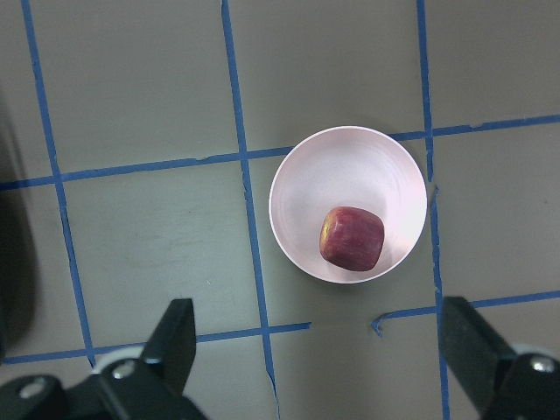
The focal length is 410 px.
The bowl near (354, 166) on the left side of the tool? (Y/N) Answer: N
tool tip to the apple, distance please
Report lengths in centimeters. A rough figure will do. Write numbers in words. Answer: Thirty-one centimetres
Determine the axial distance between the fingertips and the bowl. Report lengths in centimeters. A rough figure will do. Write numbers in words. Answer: Thirty-seven centimetres
